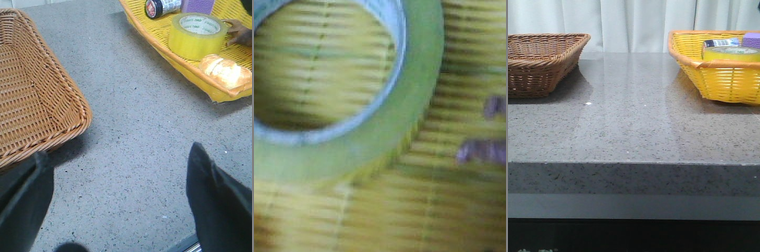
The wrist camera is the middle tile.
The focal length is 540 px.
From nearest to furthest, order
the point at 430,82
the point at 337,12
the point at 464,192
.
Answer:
the point at 430,82
the point at 464,192
the point at 337,12

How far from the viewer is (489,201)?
0.789 feet

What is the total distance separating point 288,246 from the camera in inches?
9.42

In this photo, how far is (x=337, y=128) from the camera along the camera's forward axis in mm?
199

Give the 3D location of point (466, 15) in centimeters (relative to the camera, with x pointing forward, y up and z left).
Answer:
(26.0, 5.3, -4.2)

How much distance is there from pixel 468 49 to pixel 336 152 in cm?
9.5

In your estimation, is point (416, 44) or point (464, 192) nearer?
point (416, 44)

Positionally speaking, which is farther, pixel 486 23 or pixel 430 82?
pixel 486 23

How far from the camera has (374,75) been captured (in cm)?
25.6

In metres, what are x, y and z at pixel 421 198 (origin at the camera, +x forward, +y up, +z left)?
(0.243, -0.032, -0.018)

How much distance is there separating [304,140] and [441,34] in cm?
6.6

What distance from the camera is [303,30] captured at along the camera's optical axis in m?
0.261

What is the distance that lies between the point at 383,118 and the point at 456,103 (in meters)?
0.063

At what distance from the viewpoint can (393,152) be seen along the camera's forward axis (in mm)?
210

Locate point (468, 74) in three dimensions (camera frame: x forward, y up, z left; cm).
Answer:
(25.4, 2.4, -4.2)

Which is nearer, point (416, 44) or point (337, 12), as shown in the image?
point (416, 44)

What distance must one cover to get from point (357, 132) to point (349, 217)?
58mm

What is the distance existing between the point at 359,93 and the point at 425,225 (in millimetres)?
68

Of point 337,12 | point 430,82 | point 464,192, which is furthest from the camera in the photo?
point 337,12

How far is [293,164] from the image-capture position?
7.73 inches

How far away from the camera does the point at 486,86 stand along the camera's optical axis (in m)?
0.253

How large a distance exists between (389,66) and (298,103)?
0.047 meters

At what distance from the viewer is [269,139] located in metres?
0.198
